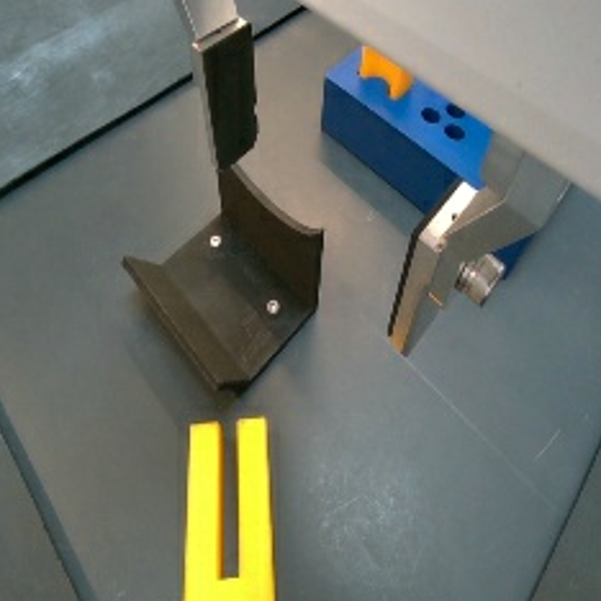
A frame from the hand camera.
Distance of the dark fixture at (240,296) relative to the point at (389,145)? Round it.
19 centimetres

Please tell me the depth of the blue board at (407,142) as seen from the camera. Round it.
38 centimetres

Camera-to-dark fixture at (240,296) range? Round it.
34 centimetres

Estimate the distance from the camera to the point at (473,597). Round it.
25 centimetres

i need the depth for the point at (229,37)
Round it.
15 centimetres

